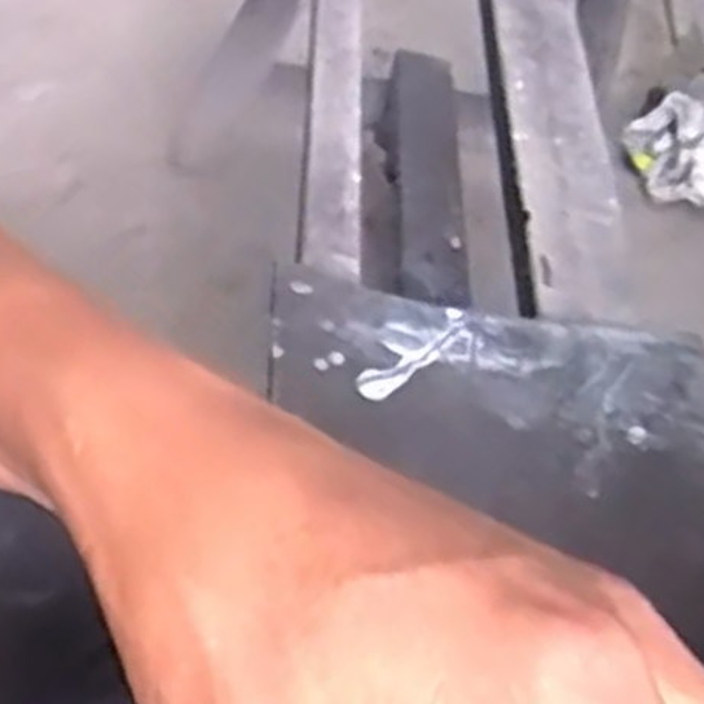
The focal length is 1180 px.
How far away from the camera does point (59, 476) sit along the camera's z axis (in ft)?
0.749

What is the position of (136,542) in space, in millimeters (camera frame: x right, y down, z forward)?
(-39, 33, 213)

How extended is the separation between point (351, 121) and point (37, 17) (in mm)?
803

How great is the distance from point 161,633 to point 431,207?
713mm

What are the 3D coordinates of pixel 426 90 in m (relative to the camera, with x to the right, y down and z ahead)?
(0.063, -0.224, 0.997)

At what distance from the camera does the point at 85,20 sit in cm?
127.0

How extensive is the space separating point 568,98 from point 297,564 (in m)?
0.488

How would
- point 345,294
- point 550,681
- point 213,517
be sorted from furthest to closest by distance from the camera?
point 345,294 → point 213,517 → point 550,681

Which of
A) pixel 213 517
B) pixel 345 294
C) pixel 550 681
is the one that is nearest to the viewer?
pixel 550 681

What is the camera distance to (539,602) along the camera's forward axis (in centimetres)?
19.9

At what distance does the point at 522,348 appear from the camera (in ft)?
1.665

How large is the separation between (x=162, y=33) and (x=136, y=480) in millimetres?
1131

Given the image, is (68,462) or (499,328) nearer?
(68,462)

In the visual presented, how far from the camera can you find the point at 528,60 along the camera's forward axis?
0.651m

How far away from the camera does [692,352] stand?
52.0cm

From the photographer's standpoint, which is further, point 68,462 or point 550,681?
point 68,462

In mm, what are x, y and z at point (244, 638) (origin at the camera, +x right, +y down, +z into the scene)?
(-18, 47, 201)

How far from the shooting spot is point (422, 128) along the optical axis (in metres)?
0.973

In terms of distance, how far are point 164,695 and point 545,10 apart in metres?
0.571

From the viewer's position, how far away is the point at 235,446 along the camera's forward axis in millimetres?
226

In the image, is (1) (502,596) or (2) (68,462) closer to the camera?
(1) (502,596)

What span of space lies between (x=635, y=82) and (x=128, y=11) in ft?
1.877

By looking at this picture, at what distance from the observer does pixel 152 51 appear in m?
1.228
